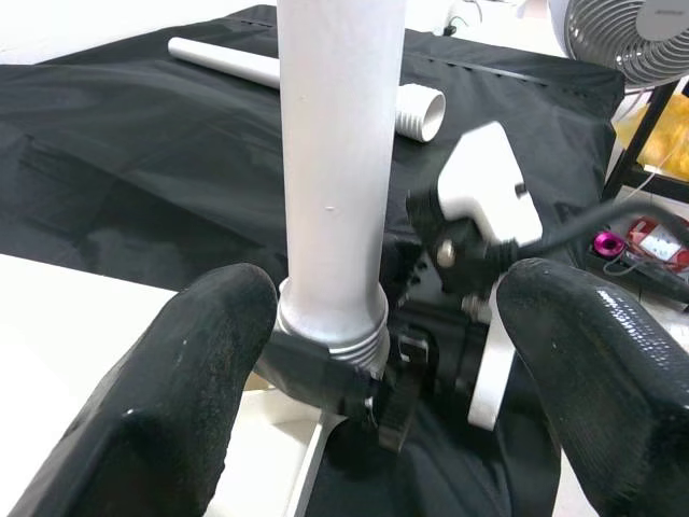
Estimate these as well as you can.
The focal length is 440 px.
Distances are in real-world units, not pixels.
the spot at pixel (x=658, y=22) → the spot at pixel (x=235, y=312) length = 787 mm
range the spot at pixel (x=457, y=322) to the spot at pixel (x=261, y=349) = 89 mm
extra depth of the spot at pixel (x=666, y=172) over the spot at pixel (x=412, y=207) = 918 mm
range to the spot at pixel (x=210, y=432) = 67 mm
estimated depth of the spot at pixel (x=457, y=322) = 162 mm
camera range to the spot at pixel (x=261, y=349) = 95 mm
the spot at pixel (x=658, y=22) observed depth = 618 mm
